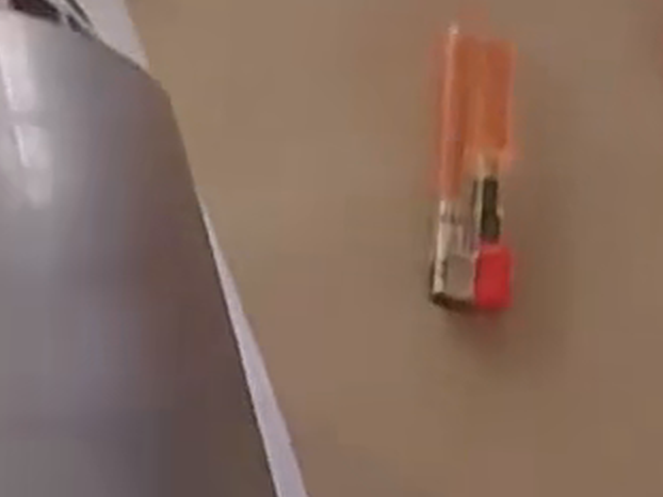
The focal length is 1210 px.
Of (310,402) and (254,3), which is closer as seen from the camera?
(310,402)

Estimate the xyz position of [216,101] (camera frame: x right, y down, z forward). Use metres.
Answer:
(-0.034, -0.044, 0.358)

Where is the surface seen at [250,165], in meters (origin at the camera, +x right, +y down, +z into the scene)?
(-0.024, -0.024, 0.351)

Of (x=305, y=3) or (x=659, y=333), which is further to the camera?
(x=305, y=3)

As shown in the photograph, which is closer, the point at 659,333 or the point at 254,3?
the point at 659,333

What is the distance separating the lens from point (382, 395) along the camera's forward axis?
32.8cm

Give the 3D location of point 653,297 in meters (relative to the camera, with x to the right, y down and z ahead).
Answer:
(0.088, 0.013, 0.329)

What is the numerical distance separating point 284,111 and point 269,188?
0.024 metres

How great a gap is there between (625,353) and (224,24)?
0.498ft

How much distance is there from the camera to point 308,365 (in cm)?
33.3

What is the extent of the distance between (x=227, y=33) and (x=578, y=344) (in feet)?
0.455

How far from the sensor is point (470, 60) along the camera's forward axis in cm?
35.3

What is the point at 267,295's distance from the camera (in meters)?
0.338

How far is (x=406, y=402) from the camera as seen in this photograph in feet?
1.074

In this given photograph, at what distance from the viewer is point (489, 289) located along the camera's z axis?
326mm

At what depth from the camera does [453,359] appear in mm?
329

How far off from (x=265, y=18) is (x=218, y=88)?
2.6 centimetres

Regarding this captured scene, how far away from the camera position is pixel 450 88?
0.351 metres

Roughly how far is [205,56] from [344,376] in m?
0.106

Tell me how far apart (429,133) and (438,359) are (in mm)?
66

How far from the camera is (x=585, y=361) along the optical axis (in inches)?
12.83
